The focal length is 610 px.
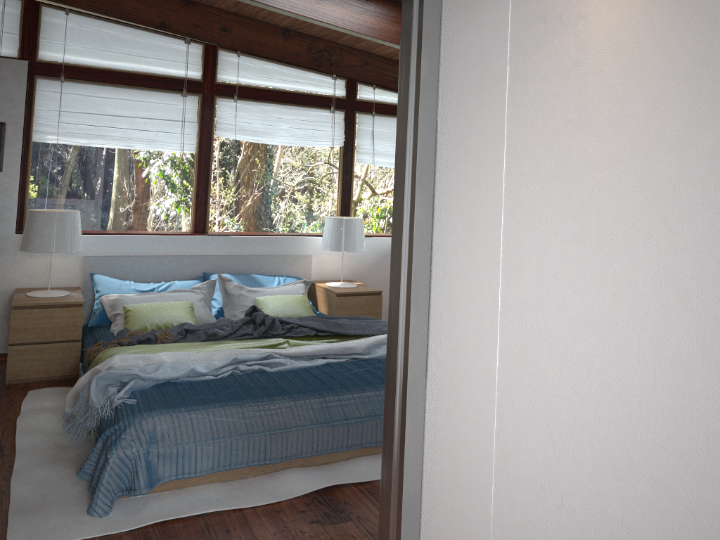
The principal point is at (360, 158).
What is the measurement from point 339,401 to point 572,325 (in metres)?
2.38

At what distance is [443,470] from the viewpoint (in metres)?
1.26

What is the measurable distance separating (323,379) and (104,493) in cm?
123

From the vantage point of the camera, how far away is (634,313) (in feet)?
2.89

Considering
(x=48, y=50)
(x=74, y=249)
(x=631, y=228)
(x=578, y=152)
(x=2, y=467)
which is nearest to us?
(x=631, y=228)

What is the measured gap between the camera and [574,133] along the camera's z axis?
1003 millimetres

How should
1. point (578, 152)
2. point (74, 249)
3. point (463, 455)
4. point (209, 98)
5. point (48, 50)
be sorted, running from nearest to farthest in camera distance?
point (578, 152) < point (463, 455) < point (74, 249) < point (48, 50) < point (209, 98)

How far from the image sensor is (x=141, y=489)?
2483mm

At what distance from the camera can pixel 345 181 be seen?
19.2 ft

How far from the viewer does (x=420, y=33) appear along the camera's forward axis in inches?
53.3

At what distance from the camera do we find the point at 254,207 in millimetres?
5459

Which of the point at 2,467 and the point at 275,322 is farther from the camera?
the point at 275,322

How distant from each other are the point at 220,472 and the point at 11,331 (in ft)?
6.59

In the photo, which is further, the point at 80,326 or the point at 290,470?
the point at 80,326

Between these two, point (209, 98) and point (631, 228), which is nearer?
point (631, 228)

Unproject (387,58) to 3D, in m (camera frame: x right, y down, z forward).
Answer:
(0.28, -1.00, 6.15)

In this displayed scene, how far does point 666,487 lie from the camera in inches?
32.3

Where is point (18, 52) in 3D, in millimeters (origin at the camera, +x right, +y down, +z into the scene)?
(-2578, -803, 4634)

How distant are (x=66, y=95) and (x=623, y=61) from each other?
4.70 meters

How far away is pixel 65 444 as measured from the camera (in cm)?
305

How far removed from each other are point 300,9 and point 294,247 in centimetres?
221

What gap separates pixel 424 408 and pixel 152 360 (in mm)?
2392

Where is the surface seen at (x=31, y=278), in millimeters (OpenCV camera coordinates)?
(-2423, 882, 4533)
